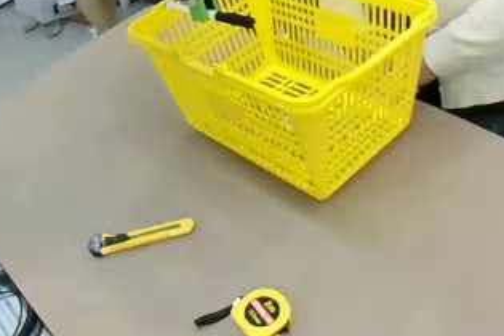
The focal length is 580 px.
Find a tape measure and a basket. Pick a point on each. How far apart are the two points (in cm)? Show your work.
Tape measure: pixel (260, 312), depth ≈ 61.7 cm
Basket: pixel (306, 124), depth ≈ 59.2 cm
Offset across the image ≈ 20.5 cm
Depth offset = 61.7 − 59.2 = 2.5 cm
Total distance = √(offset across the image² + depth offset²) = √(20.5² + 2.5²) = 20.7 cm
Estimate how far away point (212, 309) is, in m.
0.66
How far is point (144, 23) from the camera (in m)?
0.77
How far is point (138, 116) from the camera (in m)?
0.94
